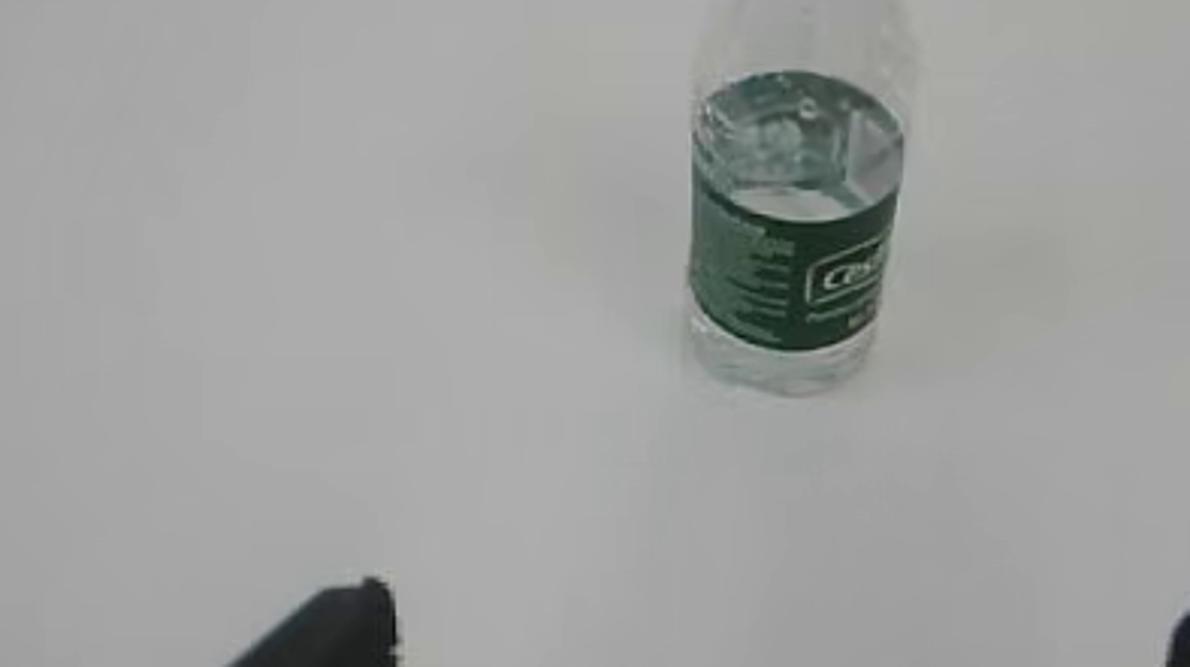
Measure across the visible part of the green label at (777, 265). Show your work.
Real span ≈ 5.2 cm
Opposite edges: (693, 256), (879, 277)
Apparent span = sqrt((879 - 693)^2 + (277 - 256)^2) = 187 px
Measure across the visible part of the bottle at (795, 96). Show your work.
Real span ≈ 5.5 cm
Opposite edges: (694, 82), (907, 113)
Apparent span = sqrt((907 - 694)^2 + (113 - 82)^2) = 215 px
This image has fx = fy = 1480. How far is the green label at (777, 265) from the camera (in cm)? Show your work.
Distance from the camera = focal length * real span / apparent span = 1480 * 5.2 / 187 = 41.2 cm
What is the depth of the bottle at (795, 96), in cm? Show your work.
Distance from the camera = focal length * real span / apparent span = 1480 * 5.5 / 215 = 37.9 cm
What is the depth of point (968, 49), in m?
0.55
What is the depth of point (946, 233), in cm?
49.3
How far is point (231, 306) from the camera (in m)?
0.45
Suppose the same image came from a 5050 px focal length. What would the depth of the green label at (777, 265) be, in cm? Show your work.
Distance from the camera = focal length * real span / apparent span = 5050 * 5.2 / 187 = 140.4 cm
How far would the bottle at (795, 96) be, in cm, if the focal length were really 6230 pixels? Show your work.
Distance from the camera = focal length * real span / apparent span = 6230 * 5.5 / 215 = 159.4 cm
